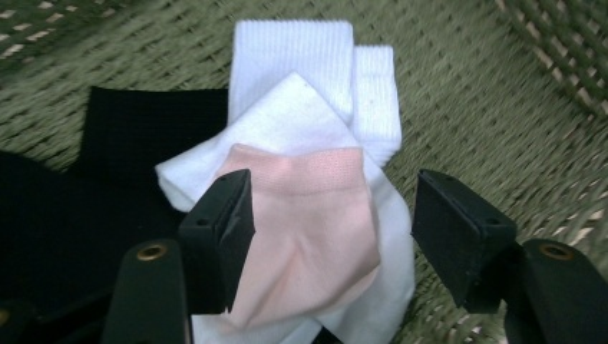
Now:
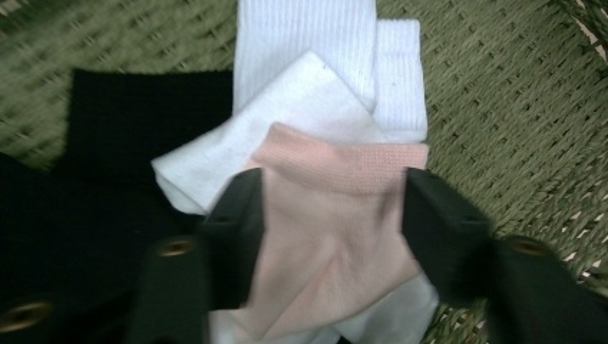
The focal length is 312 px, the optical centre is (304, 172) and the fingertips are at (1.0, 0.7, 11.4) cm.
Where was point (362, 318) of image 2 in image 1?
[339, 310]
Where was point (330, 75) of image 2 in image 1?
[311, 92]
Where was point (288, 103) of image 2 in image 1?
[275, 116]
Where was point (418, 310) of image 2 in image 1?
[391, 302]
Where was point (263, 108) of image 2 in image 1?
[253, 120]
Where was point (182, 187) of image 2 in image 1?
[181, 187]
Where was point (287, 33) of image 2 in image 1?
[276, 57]
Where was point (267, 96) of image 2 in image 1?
[257, 110]
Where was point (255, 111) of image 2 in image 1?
[247, 122]
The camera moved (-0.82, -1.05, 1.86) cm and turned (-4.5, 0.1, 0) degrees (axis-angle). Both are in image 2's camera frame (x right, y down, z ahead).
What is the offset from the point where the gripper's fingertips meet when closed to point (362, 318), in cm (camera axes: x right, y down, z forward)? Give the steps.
In image 1: (339, 310)
Lens distortion: small
With the camera's turn undone = (339, 310) rotated by (4.5, -0.1, 0) degrees = (337, 282)
Shift in y = 282 - 318 = -36 px
Pixels from centre = 282 - 172 = 110 px
Depth = (focal length * move down - pixels from centre * move ahead) / shift = (312 * (-1.05) - 110 * 1.86) / (-36) = (-327.6 - 204.6) / (-36) = -532.2 / (-36) = 14.8 cm
Right of the camera = (x - centre x) * depth / focal length = (362 - 304) * 14.8 / 312 = 2.8 cm
Down from the camera = (y - centre y) * depth / focal length = (318 - 172) * 14.8 / 312 = 6.9 cm
From the fingertips = (right, down, depth) - fingertips = (2.8, 6.9, 14.8) - (1.0, 0.7, 11.4) = (1.8, 6.2, 3.4) cm
Is that point where the fingertips would close? no
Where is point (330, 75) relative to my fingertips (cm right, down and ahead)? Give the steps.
In image 1: (311, 92)
Lens distortion: small
With the camera's turn undone = (311, 92) rotated by (4.5, -0.1, 0) degrees = (311, 65)
Shift in x = 311 - 330 = -19 px
Pixels from centre = 311 - 304 = 7 px
Depth = (focal length * move right - pixels from centre * move ahead) / shift = (312 * (-0.82) - 7 * 1.86) / (-19) = (-255.84 - 13.02) / (-19) = -268.86 / (-19) = 14.2 cm
Right of the camera = (x - centre x) * depth / focal length = (330 - 304) * 14.2 / 312 = 1.2 cm
Down from the camera = (y - centre y) * depth / focal length = (75 - 172) * 14.2 / 312 = -4.4 cm
From the fingertips = (right, down, depth) - fingertips = (1.2, -4.4, 14.2) - (1.0, 0.7, 11.4) = (0.2, -5.1, 2.8) cm
Is that point where the fingertips would close? no
